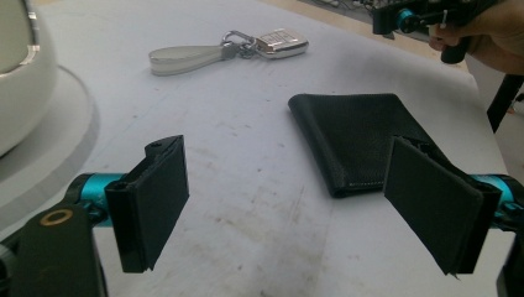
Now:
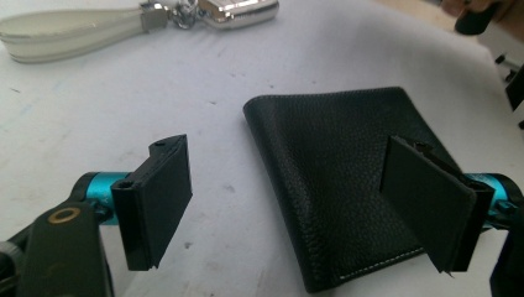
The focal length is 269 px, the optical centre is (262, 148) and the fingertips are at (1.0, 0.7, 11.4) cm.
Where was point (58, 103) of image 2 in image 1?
[179, 96]
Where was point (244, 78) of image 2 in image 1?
[286, 87]
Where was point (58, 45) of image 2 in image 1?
[178, 65]
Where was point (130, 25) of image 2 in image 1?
[215, 55]
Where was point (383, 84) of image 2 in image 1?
[382, 92]
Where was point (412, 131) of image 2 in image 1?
[405, 125]
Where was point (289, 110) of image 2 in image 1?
[318, 102]
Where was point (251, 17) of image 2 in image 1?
[289, 51]
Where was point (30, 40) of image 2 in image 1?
[165, 61]
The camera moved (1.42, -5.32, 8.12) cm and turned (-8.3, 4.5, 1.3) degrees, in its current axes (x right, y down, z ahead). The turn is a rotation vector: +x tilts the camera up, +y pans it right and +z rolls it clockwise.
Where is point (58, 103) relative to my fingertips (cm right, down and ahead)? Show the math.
In image 1: (179, 96)
Lens distortion: small
With the camera's turn undone = (179, 96) rotated by (8.3, -4.5, -1.3) degrees = (150, 54)
Shift in x = 150 - 58 = 92 px
Pixels from centre = 150 - 262 = -112 px
Depth = (focal length · move right - pixels from centre · move ahead) / shift = (269 · 1.42 - (-112) · 8.12) / 92 = (381.98 - (-909.44)) / 92 = 1291.42 / 92 = 14.0 cm
Right of the camera = (x - centre x) · depth / focal length = (58 - 262) · 14.0 / 269 = -10.6 cm
Down from the camera = (y - centre y) · depth / focal length = (103 - 148) · 14.0 / 269 = -2.3 cm
From the fingertips = (right, down, depth) - fingertips = (-10.6, -2.3, 14.0) - (1.0, 0.7, 11.4) = (-11.6, -3.0, 2.6) cm
Between the fingers? no
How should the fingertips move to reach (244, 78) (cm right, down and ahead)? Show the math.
In image 1: (286, 87)
Lens distortion: small
With the camera's turn undone = (286, 87) rotated by (8.3, -4.5, -1.3) degrees = (263, 44)
Shift in y = 44 - 78 = -34 px
Pixels from centre = 44 - 148 = -104 px
Depth = (focal length · move down - pixels from centre · move ahead) / shift = (269 · (-5.32) - (-104) · 8.12) / (-34) = (-1431.08 - (-844.48)) / (-34) = -586.6 / (-34) = 17.3 cm
Right of the camera = (x - centre x) · depth / focal length = (244 - 262) · 17.3 / 269 = -1.2 cm
Down from the camera = (y - centre y) · depth / focal length = (78 - 148) · 17.3 / 269 = -4.5 cm
From the fingertips = (right, down, depth) - fingertips = (-1.2, -4.5, 17.3) - (1.0, 0.7, 11.4) = (-2.2, -5.2, 5.9) cm
Between the fingers? no
